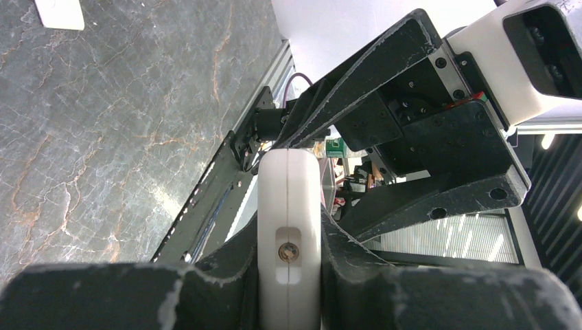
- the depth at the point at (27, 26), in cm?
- Approx. 22.7 cm.
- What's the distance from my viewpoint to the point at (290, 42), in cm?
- Approx. 77.3 cm.
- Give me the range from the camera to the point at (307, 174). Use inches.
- Approx. 3.0 in.
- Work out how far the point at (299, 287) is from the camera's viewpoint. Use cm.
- Approx. 7.2 cm.
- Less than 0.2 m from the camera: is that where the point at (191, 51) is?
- No.
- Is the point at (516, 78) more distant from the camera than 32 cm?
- No.
